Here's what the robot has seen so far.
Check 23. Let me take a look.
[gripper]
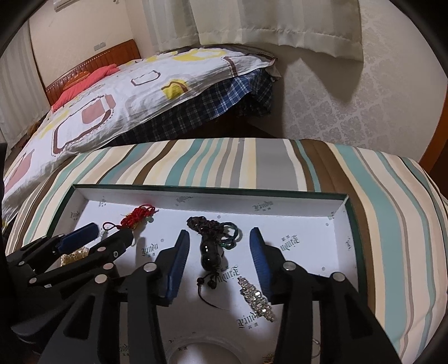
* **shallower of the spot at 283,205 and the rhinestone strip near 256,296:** rhinestone strip near 256,296
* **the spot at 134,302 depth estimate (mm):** 52
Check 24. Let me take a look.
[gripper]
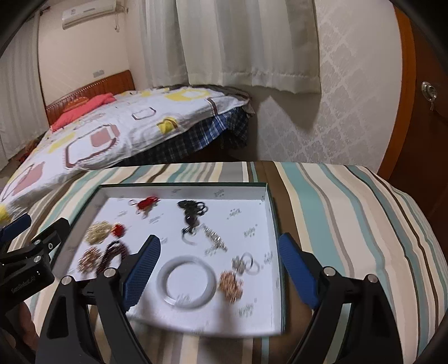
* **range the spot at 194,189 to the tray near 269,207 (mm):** 123
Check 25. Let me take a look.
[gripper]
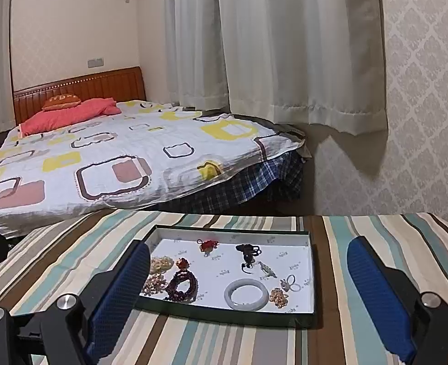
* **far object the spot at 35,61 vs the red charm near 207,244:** spot at 35,61
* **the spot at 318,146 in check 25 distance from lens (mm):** 1159
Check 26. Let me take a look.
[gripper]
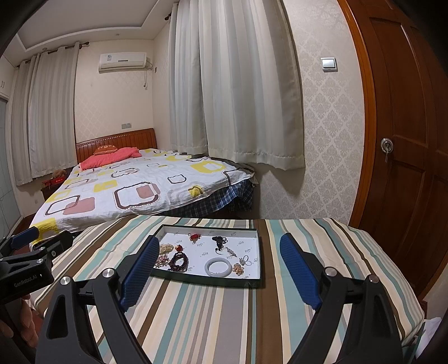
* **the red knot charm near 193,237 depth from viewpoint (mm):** 553
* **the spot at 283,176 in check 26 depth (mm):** 1048
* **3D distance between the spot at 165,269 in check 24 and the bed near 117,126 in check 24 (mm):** 685
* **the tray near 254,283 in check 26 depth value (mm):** 351
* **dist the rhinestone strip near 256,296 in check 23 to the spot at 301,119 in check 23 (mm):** 804
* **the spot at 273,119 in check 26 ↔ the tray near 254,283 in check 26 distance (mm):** 831
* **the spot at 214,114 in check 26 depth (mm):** 1268
